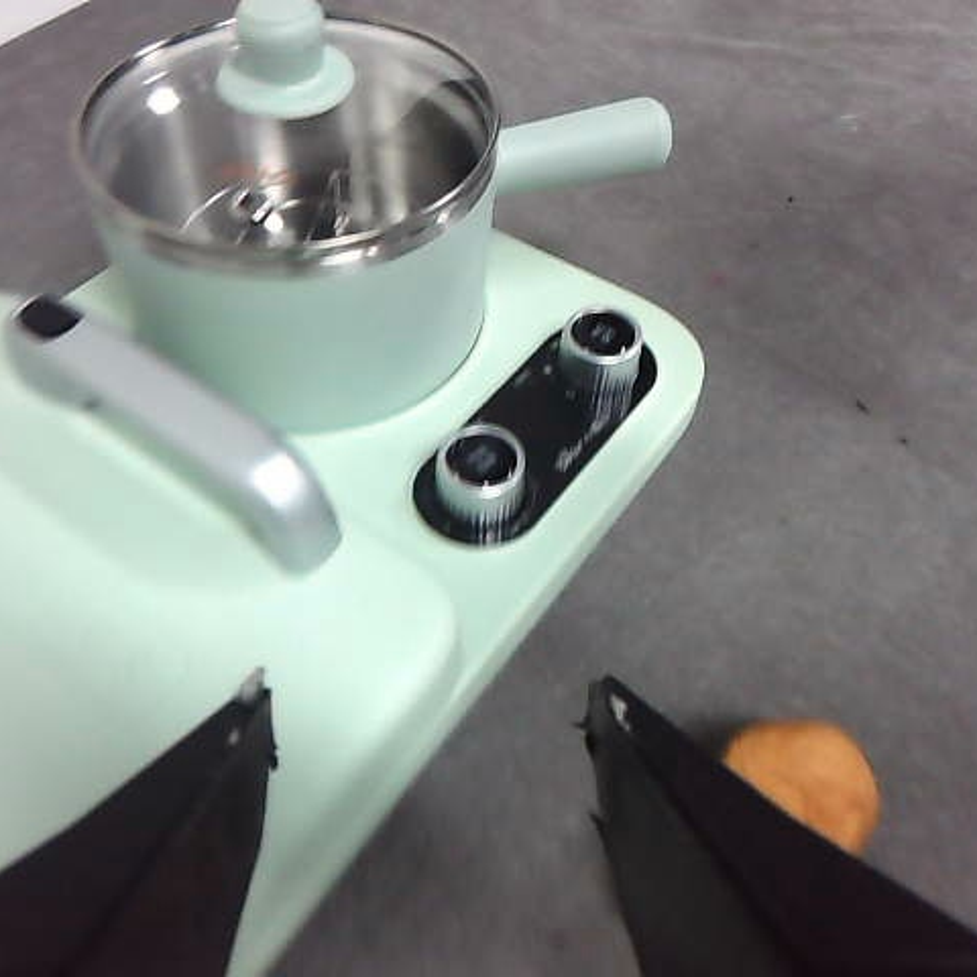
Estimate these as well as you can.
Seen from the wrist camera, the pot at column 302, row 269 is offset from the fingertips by 4.4 cm to the left.
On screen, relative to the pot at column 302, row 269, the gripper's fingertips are lower.
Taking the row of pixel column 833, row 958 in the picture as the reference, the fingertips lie above it.
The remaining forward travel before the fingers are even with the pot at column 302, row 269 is 20.6 cm.
